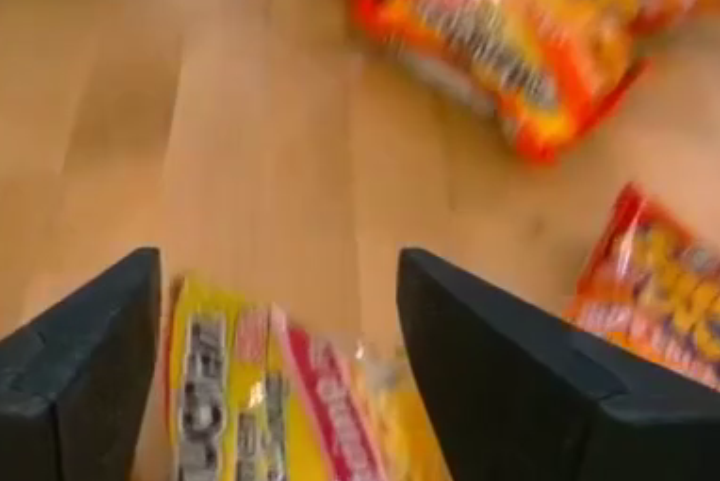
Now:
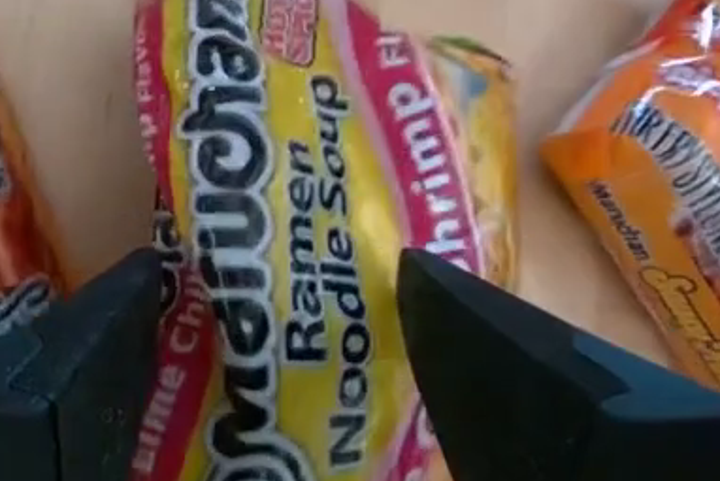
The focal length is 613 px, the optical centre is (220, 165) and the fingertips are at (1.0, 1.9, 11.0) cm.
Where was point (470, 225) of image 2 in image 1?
[380, 475]
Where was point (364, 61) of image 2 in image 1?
[300, 363]
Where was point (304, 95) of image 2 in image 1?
[257, 385]
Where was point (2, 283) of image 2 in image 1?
out of view
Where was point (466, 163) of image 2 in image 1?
[376, 432]
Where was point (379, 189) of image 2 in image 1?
[310, 448]
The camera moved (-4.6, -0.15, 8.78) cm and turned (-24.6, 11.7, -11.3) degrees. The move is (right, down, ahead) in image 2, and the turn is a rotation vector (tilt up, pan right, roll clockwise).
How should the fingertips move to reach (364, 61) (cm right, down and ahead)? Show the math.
Match in image 1: (300, 363)
Lens distortion: small
Without the rotation = (300, 363) rotated by (24.6, -11.7, 11.3) degrees = (159, 93)
Parallax in x = 159 − 364 = -205 px
Pixels from centre = 159 − 220 = -61 px
Depth = (focal length × move right − pixels from centre × move ahead) / parallax = (613 × (-4.6) − (-61) × 8.78) / (-205) = (-2819.8 − (-535.58)) / (-205) = -2284.22 / (-205) = 11.1 cm
Right of the camera = (x − centre x) × depth / focal length = (364 − 220) × 11.1 / 613 = 2.6 cm
Down from the camera = (y − centre y) × depth / focal length = (61 − 165) × 11.1 / 613 = -1.9 cm
Offset = (right, down, depth) − fingertips = (2.6, -1.9, 11.1) − (1.0, 1.9, 11.0) = (1.6, -3.8, 0.1) cm
If I closed now, would that point be between the fingertips? no
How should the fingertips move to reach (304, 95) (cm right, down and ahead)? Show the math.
Match in image 1: (257, 385)
Lens distortion: small
Without the rotation = (257, 385) rotated by (24.6, -11.7, 11.3) degrees = (115, 105)
Parallax in x = 115 − 304 = -189 px
Pixels from centre = 115 − 220 = -105 px
Depth = (focal length × move right − pixels from centre × move ahead) / parallax = (613 × (-4.6) − (-105) × 8.78) / (-189) = (-2819.8 − (-921.9)) / (-189) = -1897.9 / (-189) = 10.0 cm
Right of the camera = (x − centre x) × depth / focal length = (304 − 220) × 10.0 / 613 = 1.4 cm
Down from the camera = (y − centre y) × depth / focal length = (95 − 165) × 10.0 / 613 = -1.1 cm
Offset = (right, down, depth) − fingertips = (1.4, -1.1, 10.0) − (1.0, 1.9, 11.0) = (0.4, -3.0, -1.0) cm
If I closed now, would that point be between the fingertips? no
